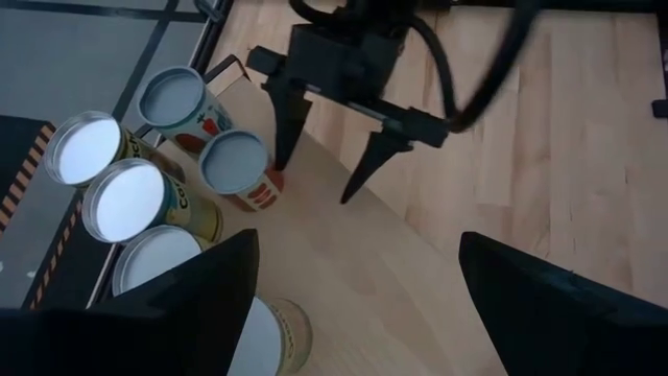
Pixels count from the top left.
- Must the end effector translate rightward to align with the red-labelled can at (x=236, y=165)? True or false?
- false
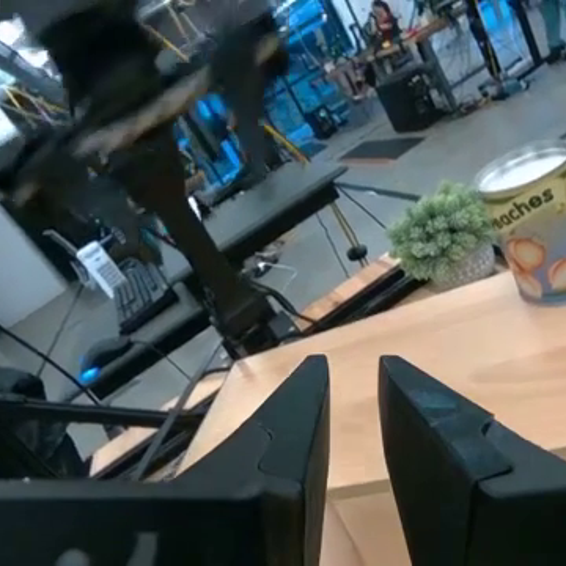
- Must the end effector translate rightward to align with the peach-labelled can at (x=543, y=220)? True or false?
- true
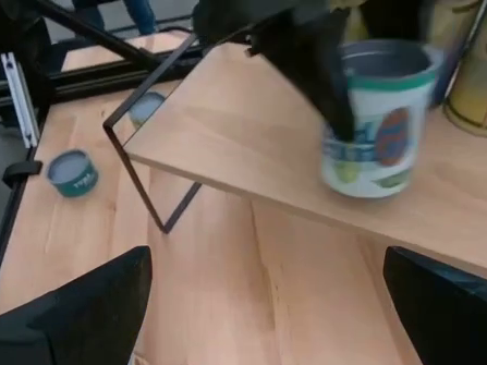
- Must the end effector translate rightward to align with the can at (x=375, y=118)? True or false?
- true
